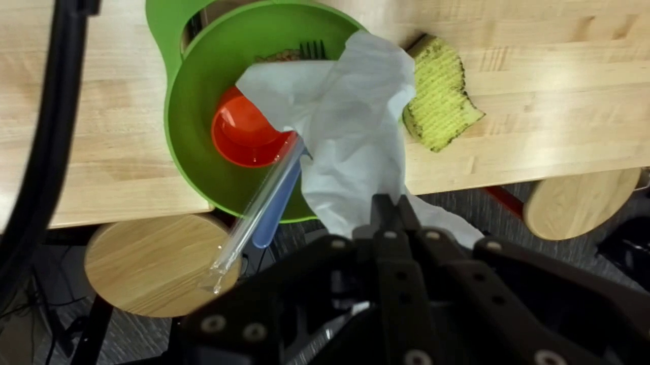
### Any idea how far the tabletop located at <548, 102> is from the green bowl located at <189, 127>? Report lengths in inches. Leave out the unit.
15.8

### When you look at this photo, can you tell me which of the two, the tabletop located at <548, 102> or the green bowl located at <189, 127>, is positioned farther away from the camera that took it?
tabletop

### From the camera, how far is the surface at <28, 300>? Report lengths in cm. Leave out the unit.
124.1

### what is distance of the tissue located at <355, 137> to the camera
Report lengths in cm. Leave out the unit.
17.7

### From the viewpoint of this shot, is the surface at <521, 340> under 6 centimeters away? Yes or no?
No.

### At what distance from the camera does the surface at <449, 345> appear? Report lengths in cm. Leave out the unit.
8.3

